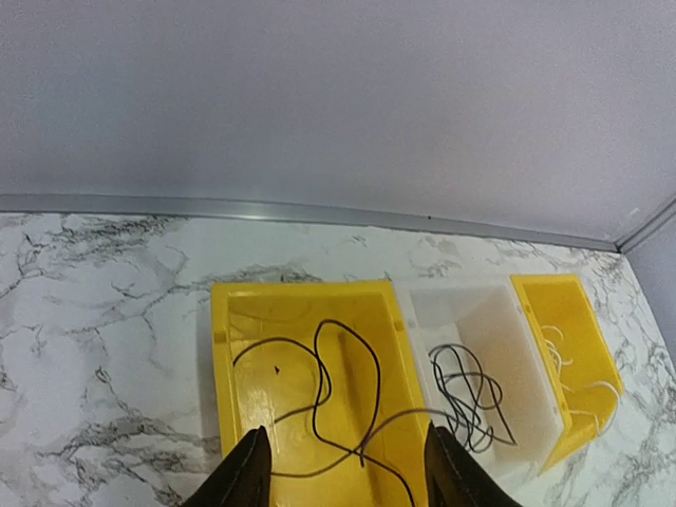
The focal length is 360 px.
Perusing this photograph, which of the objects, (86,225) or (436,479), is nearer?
(436,479)

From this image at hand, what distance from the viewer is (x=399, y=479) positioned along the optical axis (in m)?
0.218

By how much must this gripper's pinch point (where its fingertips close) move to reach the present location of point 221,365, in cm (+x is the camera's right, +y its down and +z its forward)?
(-6.7, 0.3, 8.5)

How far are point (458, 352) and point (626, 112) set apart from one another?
1.153 feet

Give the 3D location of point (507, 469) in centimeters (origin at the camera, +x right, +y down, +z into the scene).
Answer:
(12.9, 16.5, 22.9)

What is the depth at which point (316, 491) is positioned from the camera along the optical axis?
21.9 cm

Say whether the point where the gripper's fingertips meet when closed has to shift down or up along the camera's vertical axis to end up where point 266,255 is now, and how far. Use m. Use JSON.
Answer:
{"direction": "up", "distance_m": 0.058}

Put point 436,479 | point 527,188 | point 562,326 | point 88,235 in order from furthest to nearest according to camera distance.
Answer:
point 527,188 > point 562,326 > point 88,235 > point 436,479

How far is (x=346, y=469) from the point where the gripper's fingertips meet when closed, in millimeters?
174

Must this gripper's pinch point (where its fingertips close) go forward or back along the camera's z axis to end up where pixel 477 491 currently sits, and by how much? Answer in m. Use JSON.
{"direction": "back", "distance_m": 0.035}

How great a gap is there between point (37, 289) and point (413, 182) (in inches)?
14.99

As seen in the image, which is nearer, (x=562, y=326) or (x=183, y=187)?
(x=183, y=187)

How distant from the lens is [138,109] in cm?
23.6

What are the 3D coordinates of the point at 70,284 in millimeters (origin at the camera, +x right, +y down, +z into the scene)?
(-227, 20, 234)

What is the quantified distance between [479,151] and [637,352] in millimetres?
439

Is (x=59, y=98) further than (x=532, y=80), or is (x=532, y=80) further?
(x=532, y=80)

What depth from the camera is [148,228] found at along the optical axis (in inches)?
11.32

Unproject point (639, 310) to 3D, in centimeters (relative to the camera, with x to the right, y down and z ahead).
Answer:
(55.1, 9.2, 50.5)

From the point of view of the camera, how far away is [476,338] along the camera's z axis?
318 mm

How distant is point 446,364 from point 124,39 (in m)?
0.376

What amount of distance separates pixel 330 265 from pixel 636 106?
1.353 ft

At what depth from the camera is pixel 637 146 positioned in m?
0.365

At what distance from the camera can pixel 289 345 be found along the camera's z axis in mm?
273

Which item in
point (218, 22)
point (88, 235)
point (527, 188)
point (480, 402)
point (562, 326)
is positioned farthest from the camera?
point (527, 188)

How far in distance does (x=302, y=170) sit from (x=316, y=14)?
0.155m

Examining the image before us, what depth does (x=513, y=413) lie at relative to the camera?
26.9 cm

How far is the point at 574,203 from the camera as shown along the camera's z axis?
0.464 meters
